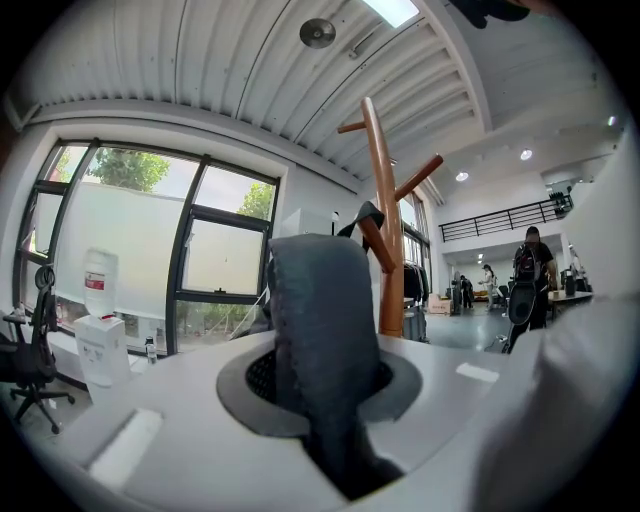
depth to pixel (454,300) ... 404 centimetres
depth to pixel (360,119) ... 126 centimetres
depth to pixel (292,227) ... 121 centimetres
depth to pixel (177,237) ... 112 centimetres
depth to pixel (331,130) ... 143 centimetres
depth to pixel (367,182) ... 223 centimetres
